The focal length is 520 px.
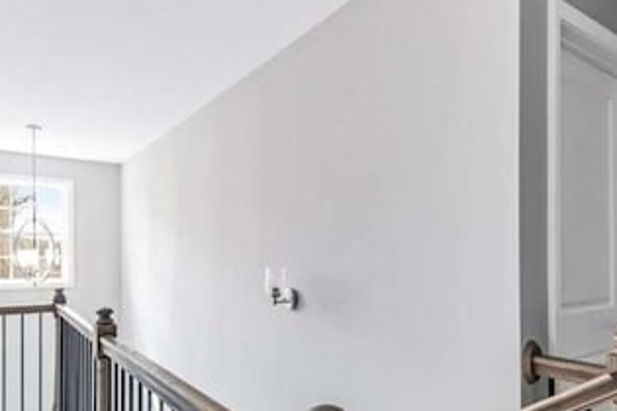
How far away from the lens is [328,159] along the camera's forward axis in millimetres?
2513

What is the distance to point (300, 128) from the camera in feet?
9.00

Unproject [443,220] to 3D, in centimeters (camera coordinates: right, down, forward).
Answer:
(48, 6, 189)

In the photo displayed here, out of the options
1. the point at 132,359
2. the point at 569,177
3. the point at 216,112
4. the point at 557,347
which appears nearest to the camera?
the point at 132,359

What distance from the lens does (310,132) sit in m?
2.66

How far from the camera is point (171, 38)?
2846mm

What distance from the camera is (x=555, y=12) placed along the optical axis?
1835 millimetres

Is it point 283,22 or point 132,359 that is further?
point 283,22

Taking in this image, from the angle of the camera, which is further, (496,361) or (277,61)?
(277,61)

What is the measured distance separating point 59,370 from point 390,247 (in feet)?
6.87

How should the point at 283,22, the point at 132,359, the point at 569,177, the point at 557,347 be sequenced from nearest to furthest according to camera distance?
the point at 132,359 < the point at 557,347 < the point at 569,177 < the point at 283,22

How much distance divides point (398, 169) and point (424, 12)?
58 centimetres

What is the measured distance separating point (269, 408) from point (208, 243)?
53.8 inches

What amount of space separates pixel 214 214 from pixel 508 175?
2382 millimetres

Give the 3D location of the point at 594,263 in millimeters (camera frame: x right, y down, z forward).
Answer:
(1128, 242, 2102)

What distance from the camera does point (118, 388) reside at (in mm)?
1673

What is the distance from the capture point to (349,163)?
2.37 meters

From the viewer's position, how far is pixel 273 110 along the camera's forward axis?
3.02 m

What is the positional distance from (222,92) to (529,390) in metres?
2.75

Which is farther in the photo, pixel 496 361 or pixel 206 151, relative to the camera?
pixel 206 151

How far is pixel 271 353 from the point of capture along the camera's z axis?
9.33 feet

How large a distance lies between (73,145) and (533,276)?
187 inches

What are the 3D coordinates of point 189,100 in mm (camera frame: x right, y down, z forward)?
(-875, -737, 3847)
